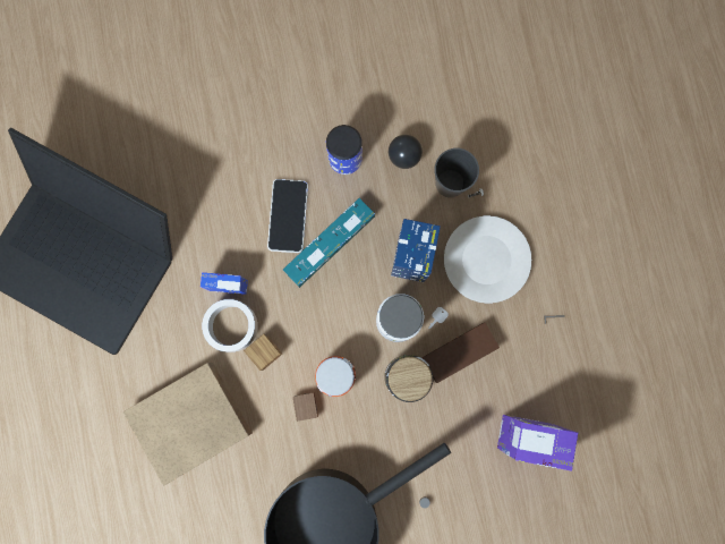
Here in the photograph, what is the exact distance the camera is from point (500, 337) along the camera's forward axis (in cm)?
152.2

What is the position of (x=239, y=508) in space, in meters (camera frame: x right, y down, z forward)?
(-0.230, 0.444, 1.488)

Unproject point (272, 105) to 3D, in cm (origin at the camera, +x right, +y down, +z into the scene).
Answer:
(-17.9, -33.0, 157.3)

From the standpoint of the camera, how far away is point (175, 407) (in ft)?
4.763

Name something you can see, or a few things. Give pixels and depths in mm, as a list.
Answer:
- can (344, 149): 1438 mm
- jar (335, 376): 1418 mm
- box (415, 251): 1366 mm
- block (461, 353): 1487 mm

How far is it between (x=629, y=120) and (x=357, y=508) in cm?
92.9

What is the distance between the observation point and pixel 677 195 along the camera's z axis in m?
1.552

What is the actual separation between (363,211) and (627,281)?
535 millimetres

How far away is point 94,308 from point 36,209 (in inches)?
8.87

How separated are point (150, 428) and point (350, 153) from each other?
0.621 meters

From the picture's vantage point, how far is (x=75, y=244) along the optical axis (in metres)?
1.530

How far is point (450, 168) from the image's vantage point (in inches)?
60.80

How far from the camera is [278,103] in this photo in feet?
5.162

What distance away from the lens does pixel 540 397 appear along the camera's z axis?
150.9 centimetres

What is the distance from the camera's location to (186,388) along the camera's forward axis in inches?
57.30
